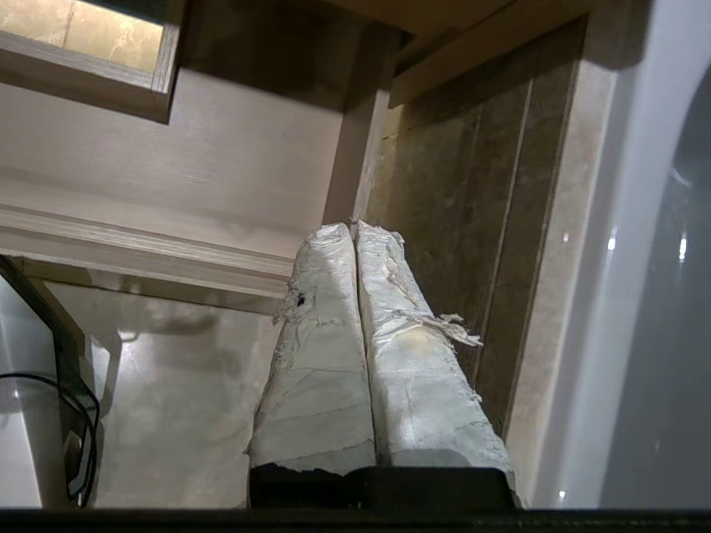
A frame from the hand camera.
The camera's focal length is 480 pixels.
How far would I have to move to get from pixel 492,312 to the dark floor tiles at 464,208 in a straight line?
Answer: 131 mm
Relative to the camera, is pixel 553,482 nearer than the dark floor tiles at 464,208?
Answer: yes
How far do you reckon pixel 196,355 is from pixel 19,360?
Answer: 353 mm
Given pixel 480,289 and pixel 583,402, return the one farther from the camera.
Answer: pixel 480,289
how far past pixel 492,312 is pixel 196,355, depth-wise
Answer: 443 mm
